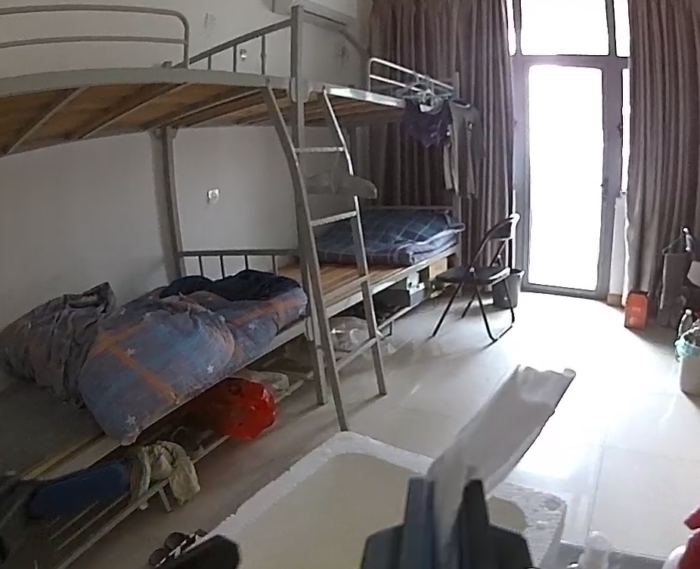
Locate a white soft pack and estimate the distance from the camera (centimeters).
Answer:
(503,427), 12.8 centimeters

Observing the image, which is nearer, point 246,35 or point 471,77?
point 246,35

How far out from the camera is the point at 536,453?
1.639 metres

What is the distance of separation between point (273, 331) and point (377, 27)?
3.219 meters

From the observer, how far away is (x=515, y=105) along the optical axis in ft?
11.055

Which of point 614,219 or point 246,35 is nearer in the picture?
point 246,35

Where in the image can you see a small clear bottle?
(595, 564)

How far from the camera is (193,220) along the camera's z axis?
2.655 meters

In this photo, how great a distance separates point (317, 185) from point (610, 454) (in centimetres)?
172.3

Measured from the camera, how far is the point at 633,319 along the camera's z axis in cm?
274.0

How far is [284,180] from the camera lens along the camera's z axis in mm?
3304

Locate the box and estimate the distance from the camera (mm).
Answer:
(323,515), 285 mm

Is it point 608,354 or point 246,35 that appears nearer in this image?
point 246,35

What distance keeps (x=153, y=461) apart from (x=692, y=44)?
4.098m

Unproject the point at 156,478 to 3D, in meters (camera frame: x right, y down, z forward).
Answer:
(-0.745, 0.662, 1.498)

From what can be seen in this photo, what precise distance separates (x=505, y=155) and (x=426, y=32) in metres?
1.303

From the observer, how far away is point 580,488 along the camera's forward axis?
1.393m

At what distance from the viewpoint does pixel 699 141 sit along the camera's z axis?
2574 millimetres

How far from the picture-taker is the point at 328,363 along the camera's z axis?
187.5cm

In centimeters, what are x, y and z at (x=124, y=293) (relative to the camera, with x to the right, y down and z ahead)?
(-122.0, -0.4, 229.3)
